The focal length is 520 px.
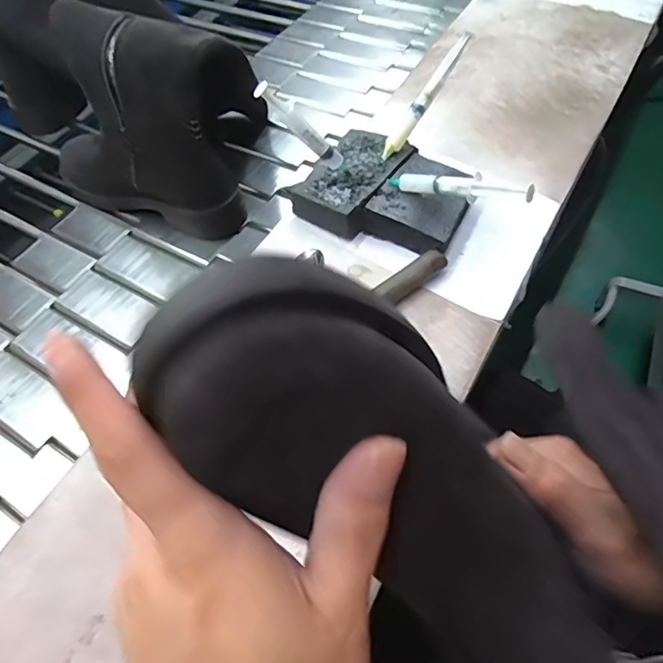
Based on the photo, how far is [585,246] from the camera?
5.055 ft

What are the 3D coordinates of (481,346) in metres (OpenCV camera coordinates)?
(0.132, 0.013, 0.451)

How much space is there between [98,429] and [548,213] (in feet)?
1.624

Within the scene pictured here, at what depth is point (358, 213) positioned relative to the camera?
0.515 m

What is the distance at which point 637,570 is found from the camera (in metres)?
0.227

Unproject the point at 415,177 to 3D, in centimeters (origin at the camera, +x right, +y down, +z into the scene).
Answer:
(8.1, -14.8, 49.8)

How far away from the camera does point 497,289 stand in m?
0.482

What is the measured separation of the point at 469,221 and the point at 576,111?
0.227 metres

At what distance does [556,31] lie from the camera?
704 millimetres

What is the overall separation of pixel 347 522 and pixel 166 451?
61 millimetres

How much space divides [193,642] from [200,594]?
0.044ft

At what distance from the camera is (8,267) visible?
2.011 ft

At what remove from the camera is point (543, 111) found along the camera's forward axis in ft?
1.990

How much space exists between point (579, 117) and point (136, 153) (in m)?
0.506

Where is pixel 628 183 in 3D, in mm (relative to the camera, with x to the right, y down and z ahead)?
(897, -447, 1560)

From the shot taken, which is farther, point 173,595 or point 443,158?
point 443,158

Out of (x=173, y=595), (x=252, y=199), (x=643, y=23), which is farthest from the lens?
(x=643, y=23)

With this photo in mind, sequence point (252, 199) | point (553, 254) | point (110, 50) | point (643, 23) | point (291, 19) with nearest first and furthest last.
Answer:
point (110, 50)
point (252, 199)
point (643, 23)
point (291, 19)
point (553, 254)

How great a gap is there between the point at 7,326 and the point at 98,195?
0.198 meters

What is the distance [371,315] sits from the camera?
0.182 meters

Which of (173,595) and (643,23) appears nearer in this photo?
(173,595)

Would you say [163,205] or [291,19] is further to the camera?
[291,19]

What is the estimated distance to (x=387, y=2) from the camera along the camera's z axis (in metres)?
0.928
